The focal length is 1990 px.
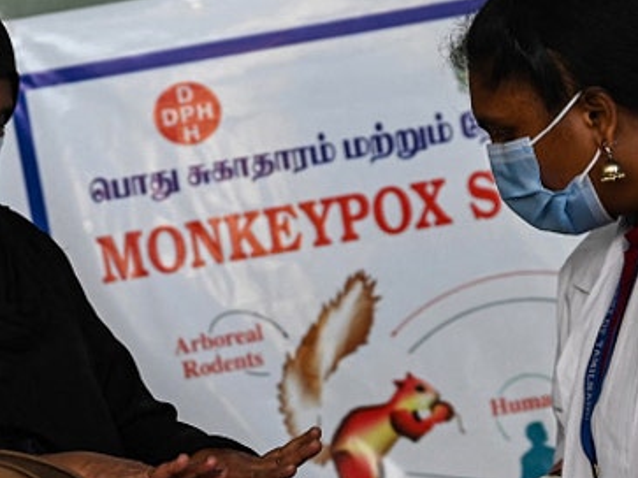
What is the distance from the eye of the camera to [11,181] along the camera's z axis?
427 cm

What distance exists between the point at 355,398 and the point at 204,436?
3.66ft

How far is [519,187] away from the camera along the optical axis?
2886 mm

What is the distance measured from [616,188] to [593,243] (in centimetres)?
29

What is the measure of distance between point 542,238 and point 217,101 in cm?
76

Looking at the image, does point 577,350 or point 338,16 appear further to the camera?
point 338,16

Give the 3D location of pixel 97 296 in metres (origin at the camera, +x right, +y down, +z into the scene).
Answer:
(-0.48, 0.12, 4.28)

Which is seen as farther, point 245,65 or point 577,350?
point 245,65

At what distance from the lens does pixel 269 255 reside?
4.30 m

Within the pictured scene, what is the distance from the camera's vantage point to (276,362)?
4316 millimetres

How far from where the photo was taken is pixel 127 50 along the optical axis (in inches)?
168

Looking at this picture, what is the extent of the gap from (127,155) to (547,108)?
5.48ft

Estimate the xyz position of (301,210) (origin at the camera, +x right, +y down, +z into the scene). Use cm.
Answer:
(-4, -6, 427)

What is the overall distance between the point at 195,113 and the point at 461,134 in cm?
57

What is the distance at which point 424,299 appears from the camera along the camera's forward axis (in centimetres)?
430

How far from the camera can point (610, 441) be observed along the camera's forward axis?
272 cm

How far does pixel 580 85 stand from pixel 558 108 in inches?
1.9

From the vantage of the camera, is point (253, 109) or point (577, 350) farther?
point (253, 109)

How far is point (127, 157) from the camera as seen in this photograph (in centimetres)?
429

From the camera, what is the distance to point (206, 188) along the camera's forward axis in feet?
14.1

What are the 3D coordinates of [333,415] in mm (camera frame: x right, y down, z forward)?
(30, 383, 4320)
